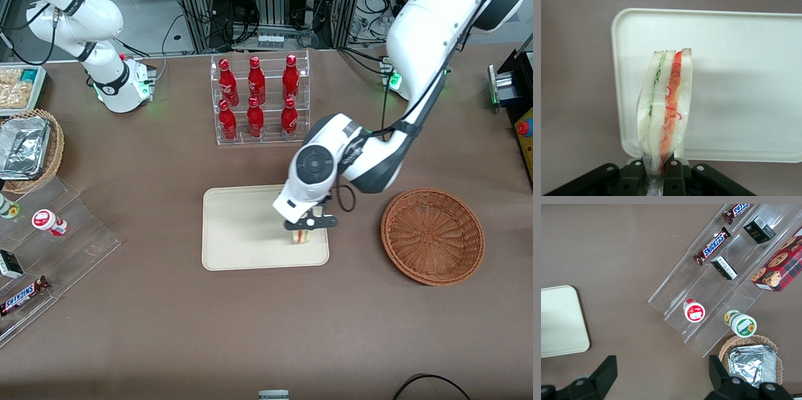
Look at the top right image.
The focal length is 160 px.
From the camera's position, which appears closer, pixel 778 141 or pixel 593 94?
pixel 593 94

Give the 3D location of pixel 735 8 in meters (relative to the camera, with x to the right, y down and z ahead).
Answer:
(0.094, -0.138, 0.238)

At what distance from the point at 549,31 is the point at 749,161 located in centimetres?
43.3

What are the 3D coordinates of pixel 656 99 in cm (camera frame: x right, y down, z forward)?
(-1.5, 0.0, 14.5)

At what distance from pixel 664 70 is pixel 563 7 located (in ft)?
0.679

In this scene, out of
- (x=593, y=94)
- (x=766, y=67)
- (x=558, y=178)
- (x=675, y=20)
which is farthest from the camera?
(x=558, y=178)

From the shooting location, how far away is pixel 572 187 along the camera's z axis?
3.59 inches

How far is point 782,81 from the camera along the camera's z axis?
0.273m

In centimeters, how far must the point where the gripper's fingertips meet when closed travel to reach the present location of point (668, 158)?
3.9

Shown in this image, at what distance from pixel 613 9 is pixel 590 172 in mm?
234

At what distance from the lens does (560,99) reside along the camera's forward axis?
291mm

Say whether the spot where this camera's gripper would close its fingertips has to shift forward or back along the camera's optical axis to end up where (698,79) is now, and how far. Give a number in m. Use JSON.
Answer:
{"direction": "forward", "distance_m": 0.111}

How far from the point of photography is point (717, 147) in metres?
0.320

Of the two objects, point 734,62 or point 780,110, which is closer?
point 734,62

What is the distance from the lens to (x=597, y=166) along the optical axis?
34.2 cm

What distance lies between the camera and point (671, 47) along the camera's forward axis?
258 millimetres

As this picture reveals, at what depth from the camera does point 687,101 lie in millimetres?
146

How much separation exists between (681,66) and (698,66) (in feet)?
0.337

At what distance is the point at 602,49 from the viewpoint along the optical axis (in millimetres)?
261

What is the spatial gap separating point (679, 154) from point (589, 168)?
0.972 ft

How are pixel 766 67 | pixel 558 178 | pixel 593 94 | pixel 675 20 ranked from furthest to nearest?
pixel 558 178
pixel 593 94
pixel 766 67
pixel 675 20

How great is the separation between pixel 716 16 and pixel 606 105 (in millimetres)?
242

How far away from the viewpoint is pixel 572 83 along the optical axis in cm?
28.1

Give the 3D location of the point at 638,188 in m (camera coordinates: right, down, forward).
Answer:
(-0.019, 0.049, 0.087)

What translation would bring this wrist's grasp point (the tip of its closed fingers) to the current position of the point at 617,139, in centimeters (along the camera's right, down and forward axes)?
(-9.8, 2.6, 15.5)

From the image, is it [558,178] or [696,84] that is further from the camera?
[558,178]

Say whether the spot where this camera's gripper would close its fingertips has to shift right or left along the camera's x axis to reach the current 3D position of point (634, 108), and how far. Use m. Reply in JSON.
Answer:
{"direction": "left", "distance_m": 0.059}
